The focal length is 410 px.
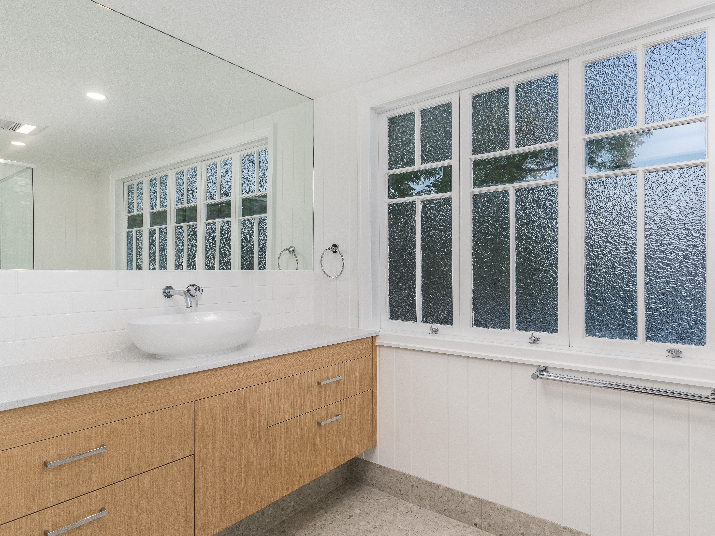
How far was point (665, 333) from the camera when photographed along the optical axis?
160cm

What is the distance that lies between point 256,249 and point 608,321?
5.91ft

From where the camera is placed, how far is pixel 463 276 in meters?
2.12

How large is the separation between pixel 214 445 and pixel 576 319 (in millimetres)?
1578

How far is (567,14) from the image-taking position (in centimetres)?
179

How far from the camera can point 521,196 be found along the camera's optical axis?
6.42 feet

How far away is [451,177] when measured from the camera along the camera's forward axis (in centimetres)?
218

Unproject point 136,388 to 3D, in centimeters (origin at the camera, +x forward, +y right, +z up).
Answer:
(134, -71, -39)

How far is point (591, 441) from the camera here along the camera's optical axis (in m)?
1.67

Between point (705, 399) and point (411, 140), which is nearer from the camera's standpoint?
point (705, 399)

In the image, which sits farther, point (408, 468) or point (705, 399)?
point (408, 468)

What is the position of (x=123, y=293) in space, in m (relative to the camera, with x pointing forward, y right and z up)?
(1.82, -1.01, -0.11)

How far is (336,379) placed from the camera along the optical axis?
2.07 m

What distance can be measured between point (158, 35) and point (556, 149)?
190 centimetres

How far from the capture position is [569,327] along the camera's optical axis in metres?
1.80

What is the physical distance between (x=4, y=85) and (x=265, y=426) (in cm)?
160

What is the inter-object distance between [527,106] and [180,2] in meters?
1.59

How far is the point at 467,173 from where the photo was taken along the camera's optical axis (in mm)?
2122

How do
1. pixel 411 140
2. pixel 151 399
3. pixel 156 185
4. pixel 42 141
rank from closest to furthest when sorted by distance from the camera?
pixel 151 399 < pixel 42 141 < pixel 156 185 < pixel 411 140

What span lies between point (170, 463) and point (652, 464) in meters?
1.78

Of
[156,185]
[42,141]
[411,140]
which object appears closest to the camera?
[42,141]

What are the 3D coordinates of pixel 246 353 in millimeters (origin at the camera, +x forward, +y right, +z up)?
(1679, -446, -350)
